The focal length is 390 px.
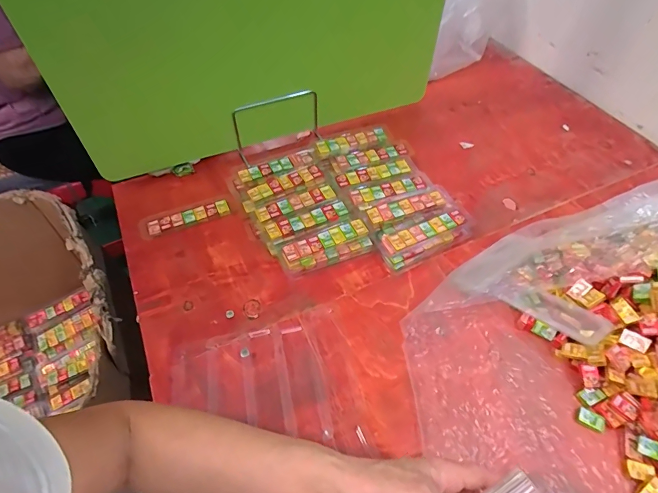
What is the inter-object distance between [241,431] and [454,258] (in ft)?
1.22

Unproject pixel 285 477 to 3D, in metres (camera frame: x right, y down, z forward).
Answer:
(-0.035, 0.183, 0.307)

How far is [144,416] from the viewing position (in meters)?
0.33

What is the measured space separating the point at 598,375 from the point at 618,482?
0.10 m

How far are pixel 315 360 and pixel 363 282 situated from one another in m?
0.13

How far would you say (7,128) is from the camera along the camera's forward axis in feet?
3.30

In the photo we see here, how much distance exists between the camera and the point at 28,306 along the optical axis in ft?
2.68

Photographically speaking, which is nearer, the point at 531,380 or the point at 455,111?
the point at 531,380

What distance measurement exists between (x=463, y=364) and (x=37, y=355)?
2.654 ft

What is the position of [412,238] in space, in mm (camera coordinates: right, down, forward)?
(114, -11, 532)

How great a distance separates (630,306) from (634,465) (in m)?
0.16

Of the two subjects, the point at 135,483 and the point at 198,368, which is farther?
the point at 198,368

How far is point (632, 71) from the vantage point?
733 millimetres

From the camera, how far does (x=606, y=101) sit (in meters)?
0.79

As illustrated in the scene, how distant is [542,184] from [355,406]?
1.605 ft

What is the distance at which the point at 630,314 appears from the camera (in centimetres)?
43.1

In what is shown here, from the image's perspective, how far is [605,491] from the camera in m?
0.38

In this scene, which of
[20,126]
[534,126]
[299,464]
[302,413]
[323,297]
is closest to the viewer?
[299,464]

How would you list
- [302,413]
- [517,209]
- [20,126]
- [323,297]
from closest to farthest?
[302,413]
[323,297]
[517,209]
[20,126]

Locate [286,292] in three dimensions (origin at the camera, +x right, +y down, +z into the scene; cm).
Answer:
(-5.6, 6.1, 51.5)

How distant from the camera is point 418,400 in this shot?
42.8 cm

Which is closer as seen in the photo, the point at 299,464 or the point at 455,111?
the point at 299,464

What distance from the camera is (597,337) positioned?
0.42 m
